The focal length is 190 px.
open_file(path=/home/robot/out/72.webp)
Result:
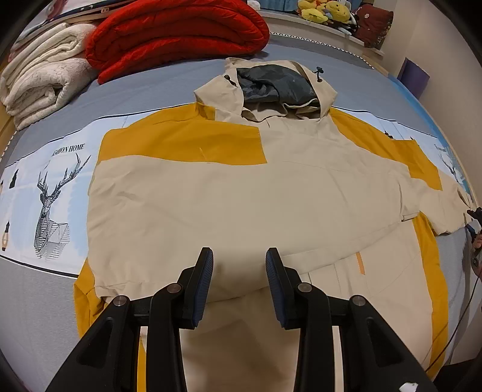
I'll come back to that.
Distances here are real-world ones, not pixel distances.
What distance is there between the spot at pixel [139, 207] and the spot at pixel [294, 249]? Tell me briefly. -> About 7.2 inches, straight-line.
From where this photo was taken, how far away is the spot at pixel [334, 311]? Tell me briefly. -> Roughly 2.6 inches from the viewpoint.
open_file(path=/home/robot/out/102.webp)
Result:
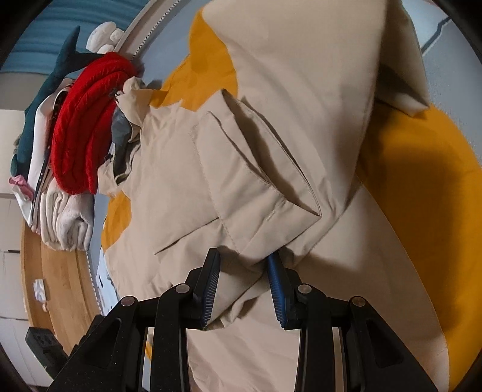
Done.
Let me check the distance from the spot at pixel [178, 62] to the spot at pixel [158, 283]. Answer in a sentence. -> It's about 15.6 inches.
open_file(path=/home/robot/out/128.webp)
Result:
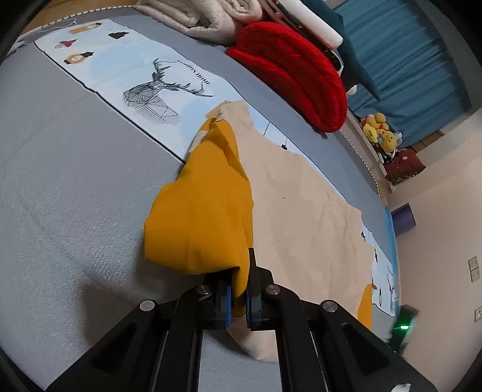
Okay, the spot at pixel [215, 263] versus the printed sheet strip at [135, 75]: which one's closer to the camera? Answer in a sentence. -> It looks like the spot at pixel [215, 263] is nearer.
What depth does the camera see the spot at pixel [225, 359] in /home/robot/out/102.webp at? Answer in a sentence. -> That's 5.8 inches.
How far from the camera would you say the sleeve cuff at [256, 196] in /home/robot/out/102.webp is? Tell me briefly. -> Maybe 4.3 inches.
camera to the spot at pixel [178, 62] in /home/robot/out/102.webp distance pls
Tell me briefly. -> 10.8 inches.
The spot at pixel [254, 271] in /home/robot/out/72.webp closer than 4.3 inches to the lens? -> Nope.
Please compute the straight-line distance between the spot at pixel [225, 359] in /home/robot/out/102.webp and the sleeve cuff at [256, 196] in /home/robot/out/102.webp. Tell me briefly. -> 7.1 inches
